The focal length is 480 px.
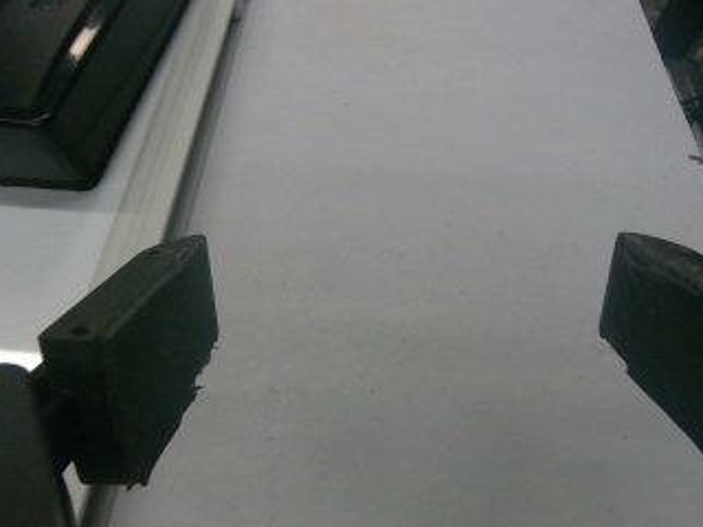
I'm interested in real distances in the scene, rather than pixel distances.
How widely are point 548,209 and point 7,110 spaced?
165 millimetres

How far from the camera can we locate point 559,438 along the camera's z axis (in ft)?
0.393

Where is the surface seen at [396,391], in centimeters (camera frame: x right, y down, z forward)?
(1.2, 3.4, 12.7)

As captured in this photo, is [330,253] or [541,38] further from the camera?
[541,38]

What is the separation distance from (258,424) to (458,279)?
0.070m

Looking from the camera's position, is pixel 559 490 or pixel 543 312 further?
pixel 543 312

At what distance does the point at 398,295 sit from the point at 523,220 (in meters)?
0.051

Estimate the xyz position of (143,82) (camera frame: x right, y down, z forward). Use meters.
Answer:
(-0.073, -0.064, 0.170)

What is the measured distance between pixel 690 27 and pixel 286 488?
1527mm

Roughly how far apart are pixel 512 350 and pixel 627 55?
5.87 inches

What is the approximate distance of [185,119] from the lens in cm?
16.7

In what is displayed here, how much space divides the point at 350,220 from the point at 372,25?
0.106 meters

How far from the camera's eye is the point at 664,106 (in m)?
0.181

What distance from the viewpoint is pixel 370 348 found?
13.3 centimetres

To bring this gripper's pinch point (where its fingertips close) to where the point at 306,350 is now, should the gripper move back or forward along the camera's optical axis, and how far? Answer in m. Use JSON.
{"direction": "forward", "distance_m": 0.022}

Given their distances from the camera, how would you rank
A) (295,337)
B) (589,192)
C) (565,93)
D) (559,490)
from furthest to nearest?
(565,93), (589,192), (295,337), (559,490)

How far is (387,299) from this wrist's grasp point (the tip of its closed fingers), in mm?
30

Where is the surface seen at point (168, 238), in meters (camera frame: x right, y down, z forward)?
(-0.056, -0.008, 0.149)

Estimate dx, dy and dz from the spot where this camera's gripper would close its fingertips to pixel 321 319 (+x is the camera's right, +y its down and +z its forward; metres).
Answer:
(-0.023, 0.008, 0.026)

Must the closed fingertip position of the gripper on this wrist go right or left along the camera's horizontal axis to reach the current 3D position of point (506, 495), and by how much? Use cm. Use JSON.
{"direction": "right", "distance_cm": 2.3}

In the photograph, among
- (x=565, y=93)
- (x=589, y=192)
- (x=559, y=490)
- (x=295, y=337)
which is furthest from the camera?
(x=565, y=93)

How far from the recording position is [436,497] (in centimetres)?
11.4

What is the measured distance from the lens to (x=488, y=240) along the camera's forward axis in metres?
0.151

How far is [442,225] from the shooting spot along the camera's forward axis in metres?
0.154

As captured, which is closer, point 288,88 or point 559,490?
point 559,490

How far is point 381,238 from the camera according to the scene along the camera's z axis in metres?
0.152

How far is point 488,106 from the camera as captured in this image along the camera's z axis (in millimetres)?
182
